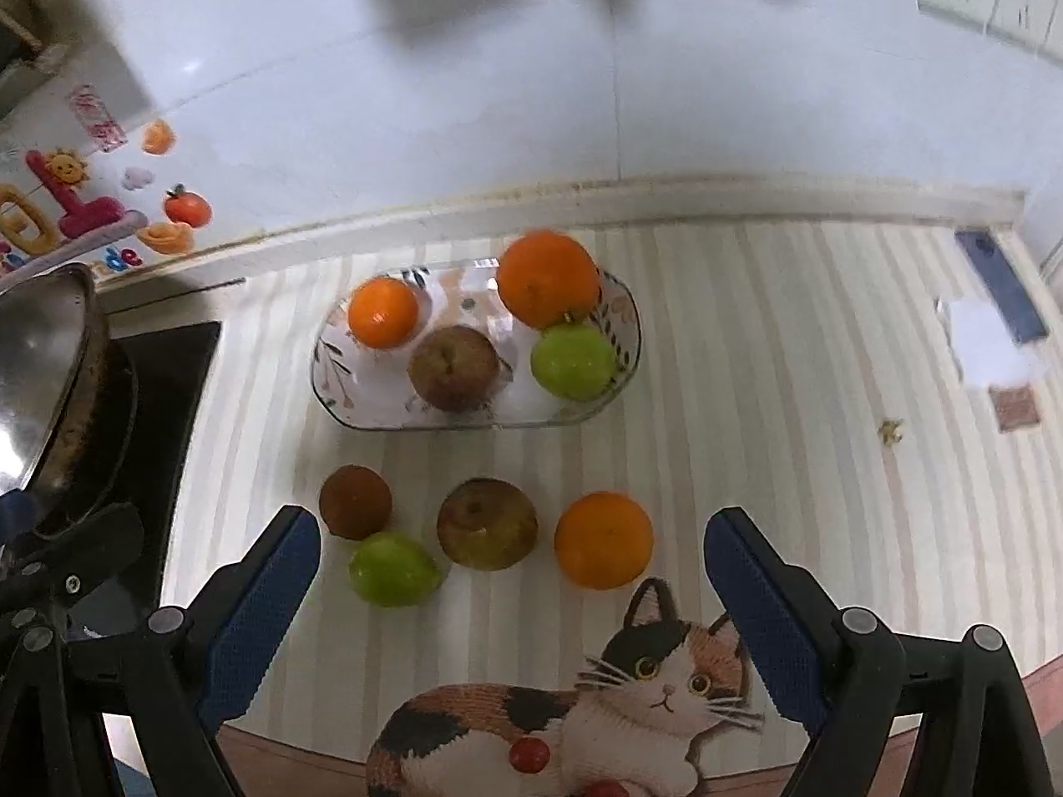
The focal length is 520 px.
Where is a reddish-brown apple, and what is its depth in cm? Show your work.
Location: (488, 523)
Edge pixels: (437, 524), (538, 524)
Span in pixels = 538 - 437 = 101 px
True span: about 6.6 cm
Depth = focal length * true span / span in pixels = 520 * 6.6 / 101 = 34.0 cm
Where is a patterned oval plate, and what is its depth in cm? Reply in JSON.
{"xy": [339, 396], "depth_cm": 42.2}
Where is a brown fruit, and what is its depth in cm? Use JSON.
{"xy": [356, 502], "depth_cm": 34.5}
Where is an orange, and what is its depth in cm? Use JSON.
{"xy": [604, 540], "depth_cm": 30.2}
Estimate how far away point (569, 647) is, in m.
0.316
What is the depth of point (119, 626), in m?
0.356
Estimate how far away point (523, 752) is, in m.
0.268
